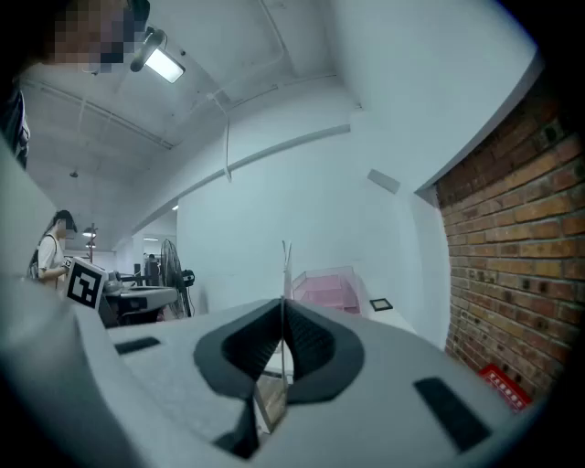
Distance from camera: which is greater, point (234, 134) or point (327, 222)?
point (234, 134)
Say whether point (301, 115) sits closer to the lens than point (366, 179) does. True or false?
false
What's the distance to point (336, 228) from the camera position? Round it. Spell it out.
ninety-two centimetres
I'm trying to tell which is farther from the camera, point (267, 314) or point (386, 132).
point (386, 132)
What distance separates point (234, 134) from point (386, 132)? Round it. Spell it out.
one hundred forty-four centimetres
